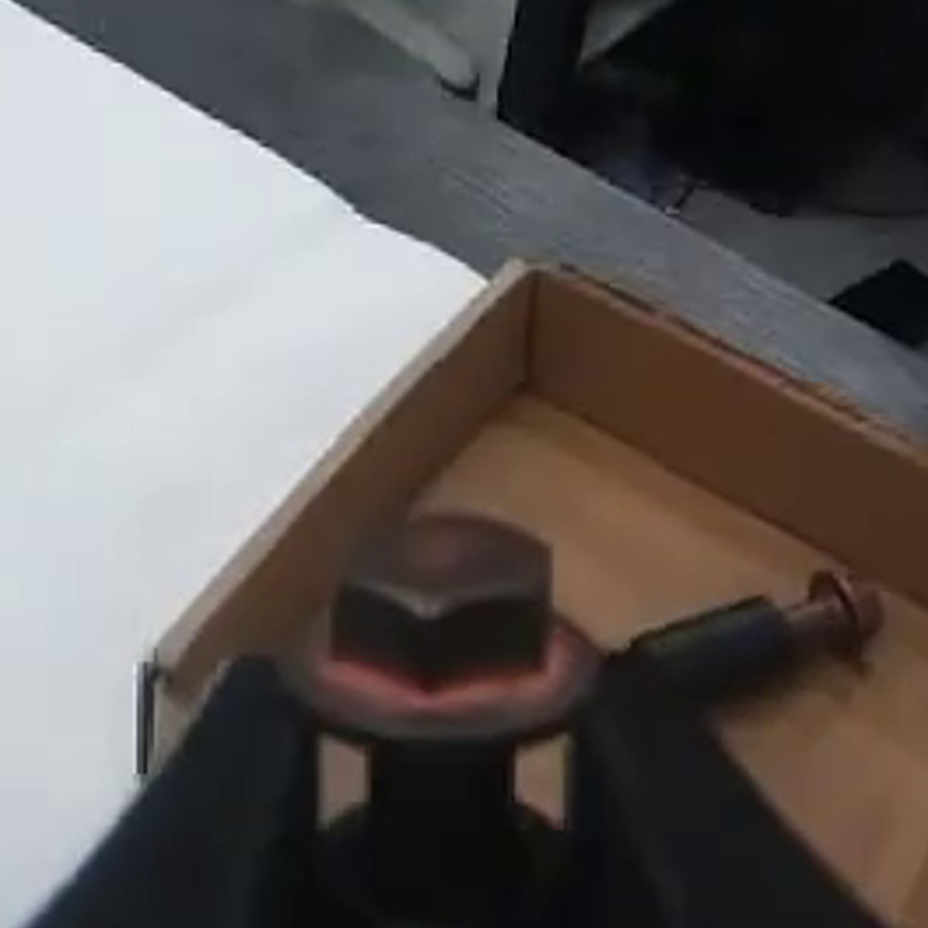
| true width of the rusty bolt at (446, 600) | 1.4 cm |
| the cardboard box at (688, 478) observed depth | 43.6 cm |
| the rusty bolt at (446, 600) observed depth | 10.4 cm |
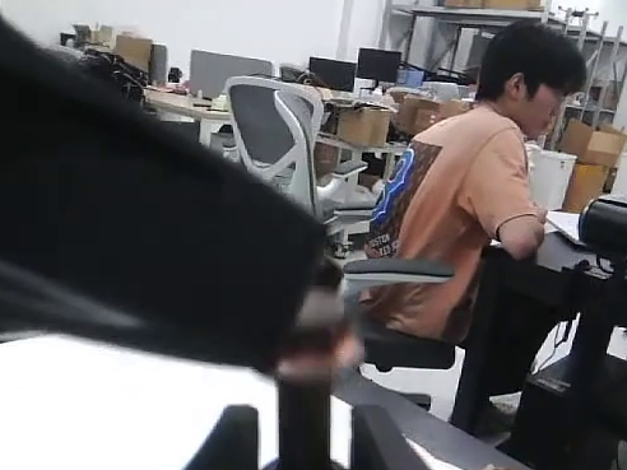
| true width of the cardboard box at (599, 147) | 30.3 cm |
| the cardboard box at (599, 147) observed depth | 568.9 cm |
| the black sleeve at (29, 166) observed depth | 8.1 cm |
